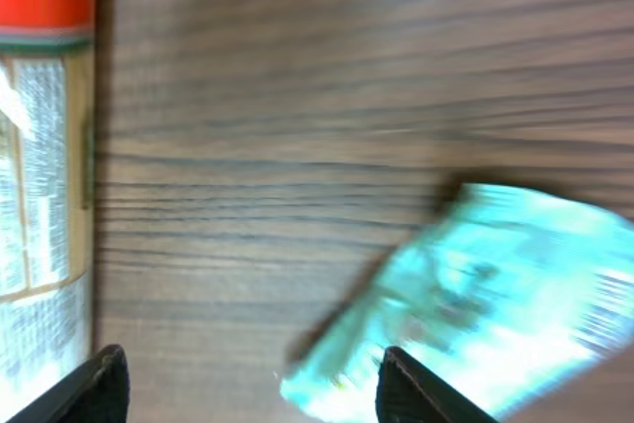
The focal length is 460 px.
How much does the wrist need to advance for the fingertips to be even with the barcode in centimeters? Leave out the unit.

5.3

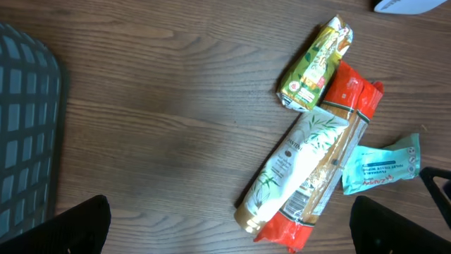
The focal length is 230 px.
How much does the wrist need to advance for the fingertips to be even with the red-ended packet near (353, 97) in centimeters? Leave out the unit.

23.9

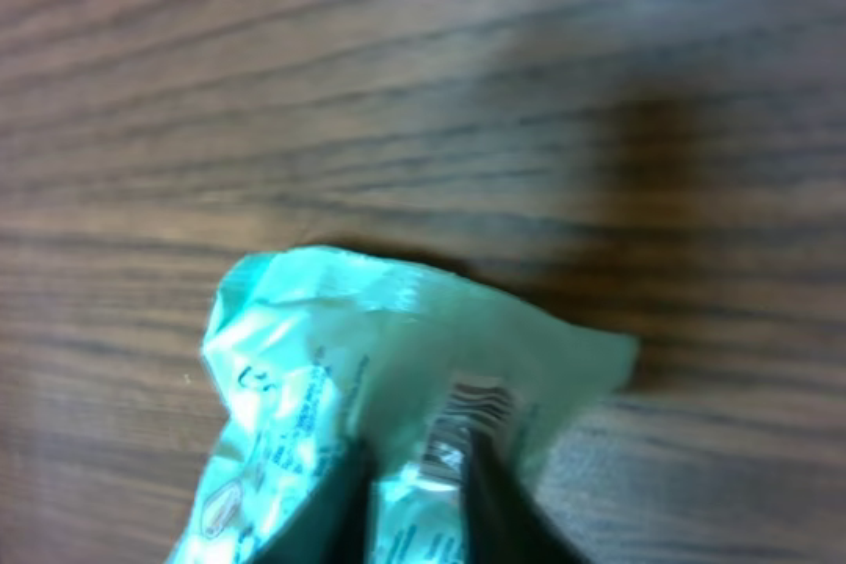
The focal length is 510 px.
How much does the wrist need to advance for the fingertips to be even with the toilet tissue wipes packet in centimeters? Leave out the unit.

0.6

